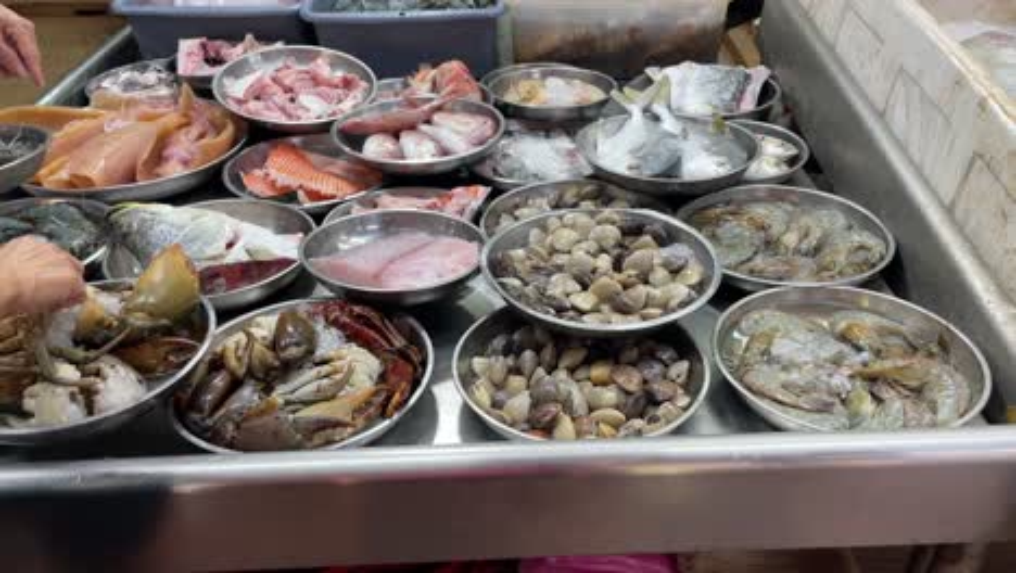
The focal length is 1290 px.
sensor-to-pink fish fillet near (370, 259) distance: 4.4 feet
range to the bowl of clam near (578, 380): 4.0 feet
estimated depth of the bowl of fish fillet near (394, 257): 4.4 feet
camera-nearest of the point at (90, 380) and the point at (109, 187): the point at (90, 380)
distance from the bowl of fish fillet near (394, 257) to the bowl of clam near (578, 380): 0.8 feet
